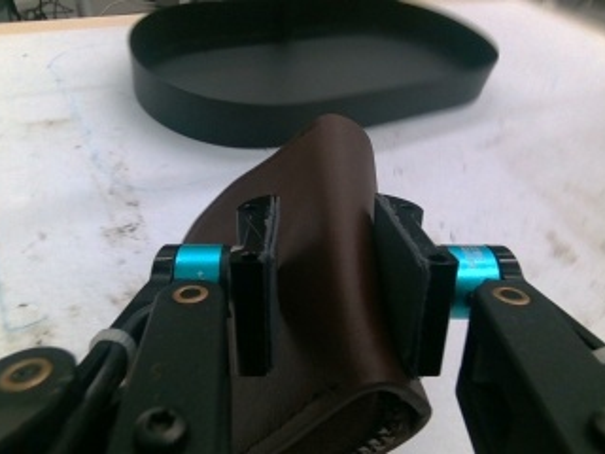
**Question:** Taking 0.15 m as the threshold, is pixel column 373, row 91 beyond it from the camera?
(1) Yes
(2) No
**Answer:** (1)

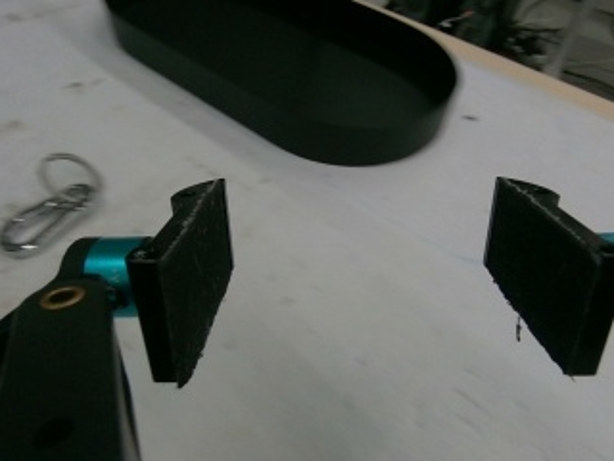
**Question:** Taking 0.21 m as the threshold, is pixel column 542, row 256 beyond it from the camera?
(1) Yes
(2) No
**Answer:** (2)

